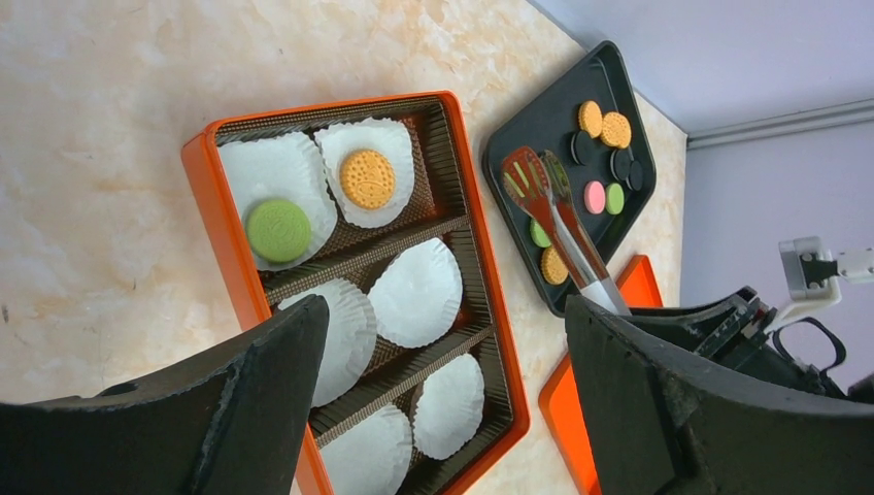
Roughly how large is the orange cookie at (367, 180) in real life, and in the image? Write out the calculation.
Real span ≈ 4.8 cm
Opposite edges: (367, 150), (367, 209)
Span in the image = 209 − 150 = 59 px
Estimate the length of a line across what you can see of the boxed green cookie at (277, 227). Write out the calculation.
Real span ≈ 4.5 cm
Opposite edges: (264, 201), (293, 260)
Span in the image = √((293 − 264)² + (260 − 201)²) = 66 px
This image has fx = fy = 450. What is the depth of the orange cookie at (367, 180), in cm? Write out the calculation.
Distance from the camera = focal length × real span ÷ span in the image = 450 × 4.8 ÷ 59 = 36.6 cm
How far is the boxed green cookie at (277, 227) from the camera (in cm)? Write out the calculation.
Distance from the camera = focal length × real span ÷ span in the image = 450 × 4.5 ÷ 66 = 30.7 cm
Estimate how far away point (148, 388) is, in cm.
7.4
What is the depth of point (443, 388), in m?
0.409
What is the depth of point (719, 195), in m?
0.869
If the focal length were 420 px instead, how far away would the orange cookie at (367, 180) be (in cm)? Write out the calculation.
Distance from the camera = focal length × real span ÷ span in the image = 420 × 4.8 ÷ 59 = 34.2 cm
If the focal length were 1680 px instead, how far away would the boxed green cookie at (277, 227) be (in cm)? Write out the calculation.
Distance from the camera = focal length × real span ÷ span in the image = 1680 × 4.5 ÷ 66 = 114.5 cm
